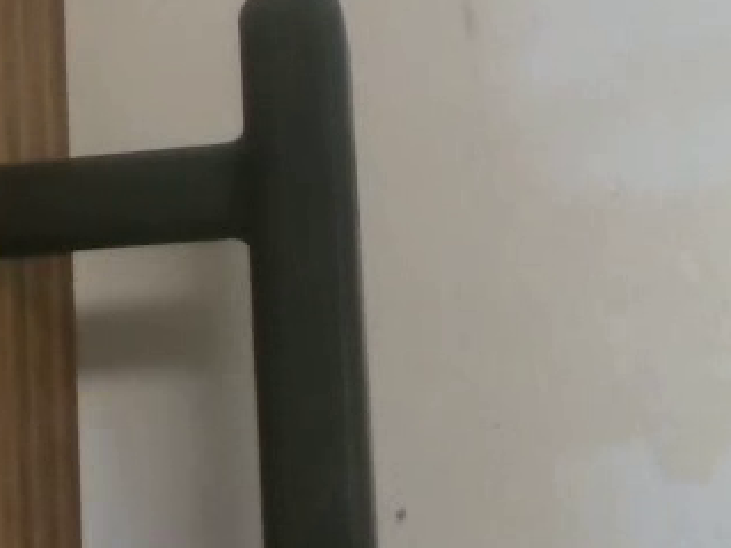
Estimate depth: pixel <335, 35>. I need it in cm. approx. 18.8 centimeters
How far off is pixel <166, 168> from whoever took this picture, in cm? approx. 18.7 centimeters
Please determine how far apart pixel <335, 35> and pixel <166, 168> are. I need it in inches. approx. 1.1 inches
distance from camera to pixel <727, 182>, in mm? approx. 253 millimeters
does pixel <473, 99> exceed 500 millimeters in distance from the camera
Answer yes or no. no
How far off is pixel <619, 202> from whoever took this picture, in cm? approx. 25.4 centimeters
